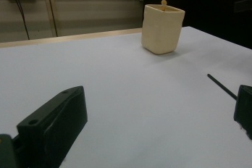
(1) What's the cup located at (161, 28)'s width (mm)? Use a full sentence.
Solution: The real-world width of the cup located at (161, 28) is close to 100 millimeters.
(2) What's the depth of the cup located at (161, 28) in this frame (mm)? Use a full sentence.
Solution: The cup located at (161, 28) is at a depth of 372 millimeters.
